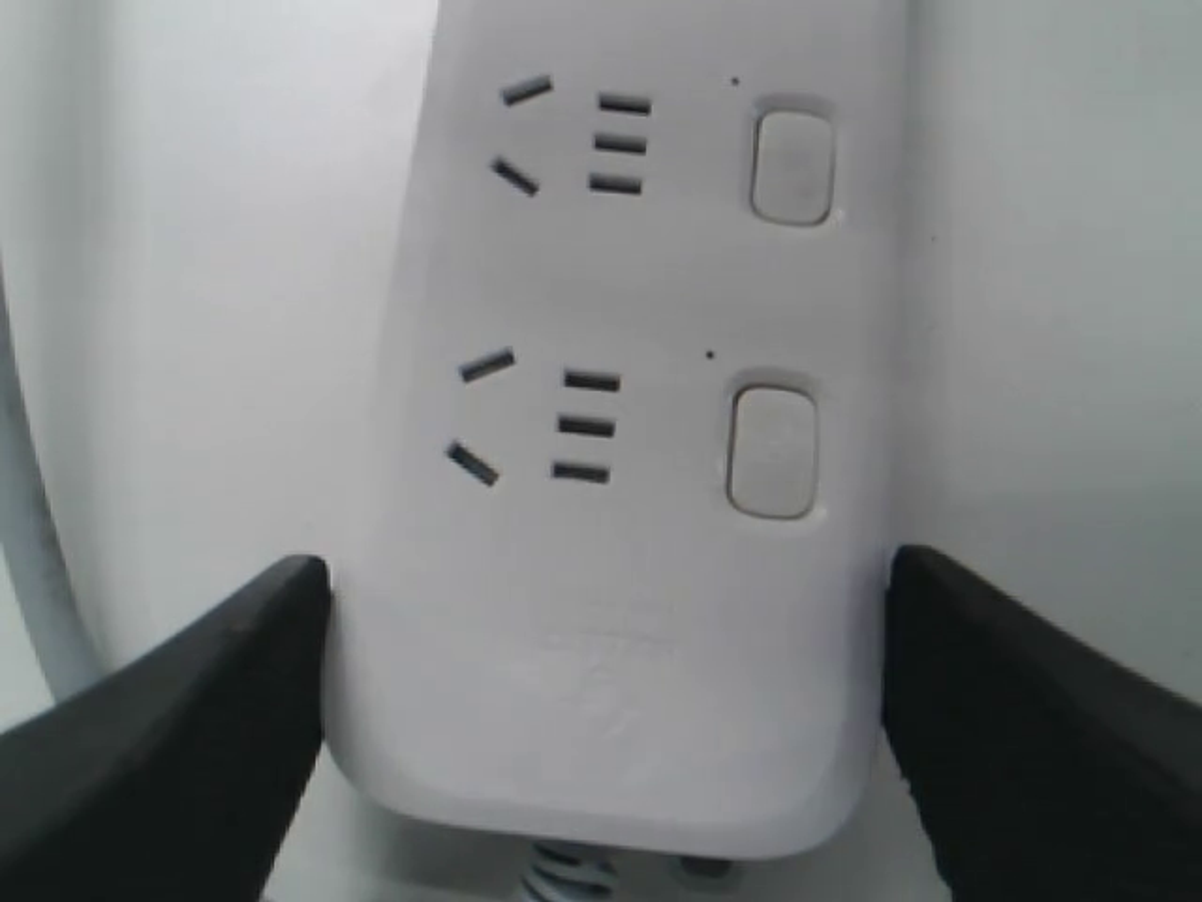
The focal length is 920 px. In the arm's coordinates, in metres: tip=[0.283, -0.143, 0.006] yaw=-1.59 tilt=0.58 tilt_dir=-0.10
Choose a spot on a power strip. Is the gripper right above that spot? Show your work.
Power strip: pixel (622, 639)
Going straight down, the gripper lands at: (610, 655)
Error right in the image ≈ 0.001 m
Error up in the image ≈ 0.002 m
Image right, in the arm's axes = (cos(yaw), sin(yaw)) = (cos(-1.59), sin(-1.59)) = (-0.019, -1.000)
Image up, in the arm's axes = (-sin(yaw), cos(yaw)) = (1.000, -0.019)
Move = error right × image right + error up × image up = 0.001 × (-0.019, -1.000) + 0.002 × (1.000, -0.019) = (0.002, -0.001) m
Goal = tip + move = (0.283, -0.143) + (0.002, -0.001) = (0.285, -0.144) m
Length of the move = √(0.002² + (-0.001)²) = 0.002 m
Lined up (within 0.02 m)? 0.002 < 0.02, so yes
